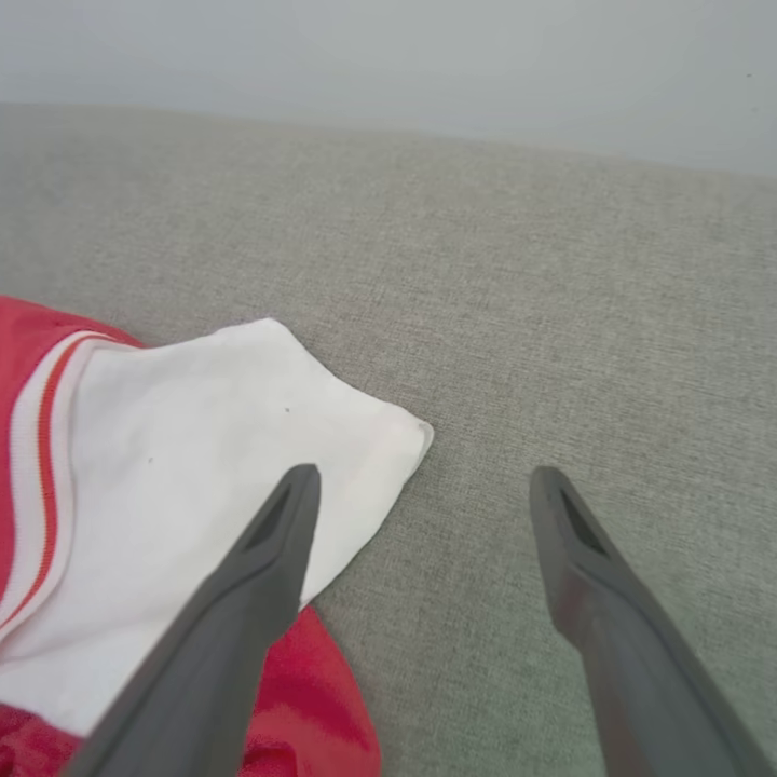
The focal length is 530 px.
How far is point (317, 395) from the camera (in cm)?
18.2
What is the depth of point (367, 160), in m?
0.277
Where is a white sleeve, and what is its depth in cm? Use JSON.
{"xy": [200, 413], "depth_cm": 16.4}
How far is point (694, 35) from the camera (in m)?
0.345
